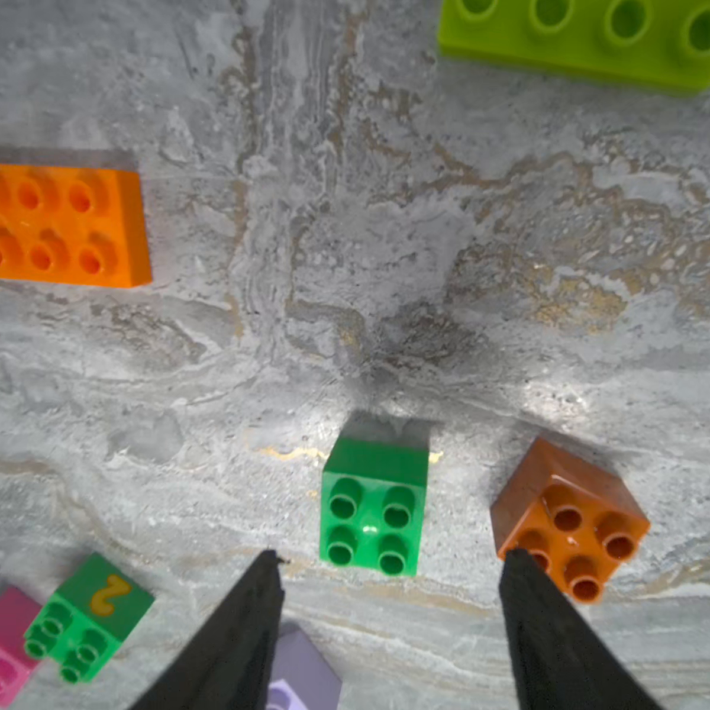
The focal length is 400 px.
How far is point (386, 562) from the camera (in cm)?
12.0
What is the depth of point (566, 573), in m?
0.117
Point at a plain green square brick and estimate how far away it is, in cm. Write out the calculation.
Location: (374, 504)
Edges: (321, 499), (424, 511)
Span in the image = √((424 - 321)² + (511 - 499)²) = 104 px
Physical span ≈ 3.0 cm
Distance = focal length × physical span / span in the image = 400 × 3.0 / 104 = 11.5 cm
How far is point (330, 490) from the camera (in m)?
0.115
